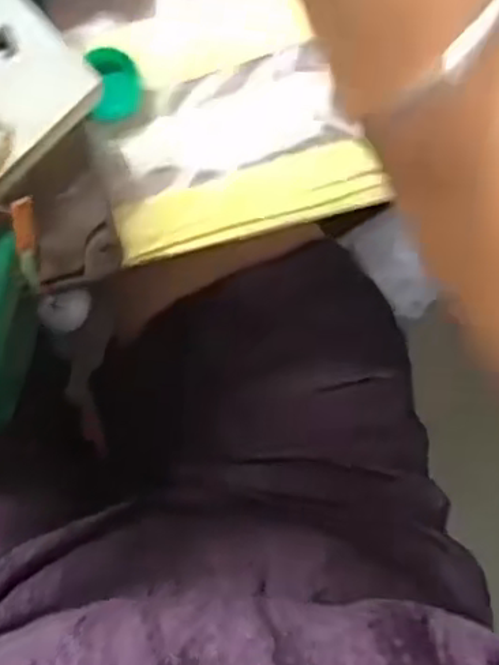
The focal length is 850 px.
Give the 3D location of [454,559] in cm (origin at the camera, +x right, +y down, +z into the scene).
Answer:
(12.3, 13.6, 52.3)

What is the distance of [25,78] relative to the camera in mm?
344

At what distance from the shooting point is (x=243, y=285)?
19.91 inches

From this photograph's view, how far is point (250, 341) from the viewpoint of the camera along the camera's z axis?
19.63 inches

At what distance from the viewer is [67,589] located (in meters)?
0.430

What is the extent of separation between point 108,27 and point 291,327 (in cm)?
19.1

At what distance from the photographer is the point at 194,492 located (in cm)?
49.7

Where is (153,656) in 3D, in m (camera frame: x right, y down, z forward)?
(-0.029, 0.095, 0.252)

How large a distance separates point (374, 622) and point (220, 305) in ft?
0.903

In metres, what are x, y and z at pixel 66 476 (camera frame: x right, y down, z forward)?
(-0.130, 0.101, 0.596)

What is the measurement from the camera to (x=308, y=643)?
0.251m

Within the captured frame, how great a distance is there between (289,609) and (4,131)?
0.705 ft

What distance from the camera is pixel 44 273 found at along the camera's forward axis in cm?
36.6

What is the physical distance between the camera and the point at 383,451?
49.9 cm

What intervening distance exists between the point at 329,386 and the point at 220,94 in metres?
0.172

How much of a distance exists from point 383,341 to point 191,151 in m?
0.157

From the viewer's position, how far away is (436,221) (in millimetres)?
255
